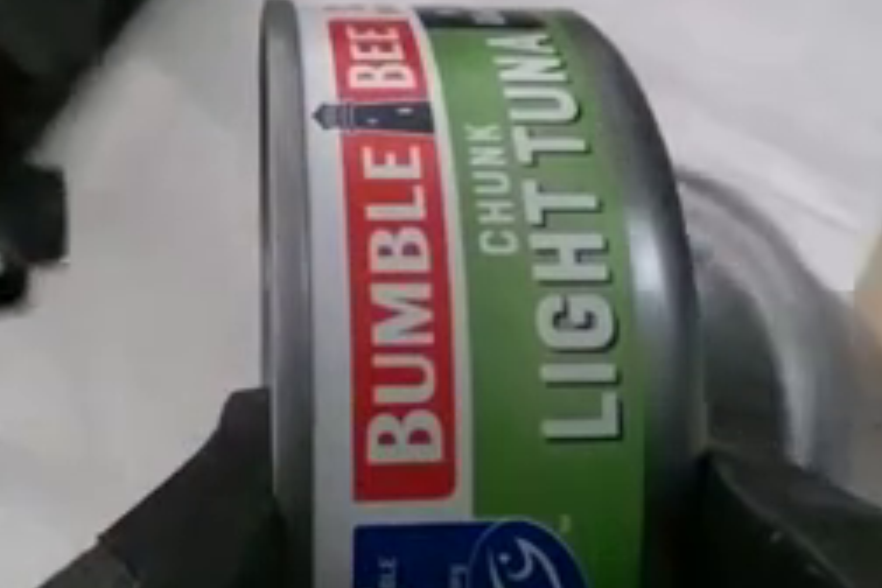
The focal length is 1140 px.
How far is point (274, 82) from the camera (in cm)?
10.1
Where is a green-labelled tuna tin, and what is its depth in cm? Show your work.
Pixel: (477, 260)
Endpoints: (275, 407), (702, 394)
Apparent size = sqrt((702 - 275)^2 + (407 - 394)^2) = 427 px
True size: about 3.5 cm
Depth = focal length * true size / apparent size = 1140 * 3.5 / 427 = 9.3 cm
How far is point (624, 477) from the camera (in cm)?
9.0
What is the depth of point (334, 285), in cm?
9.0
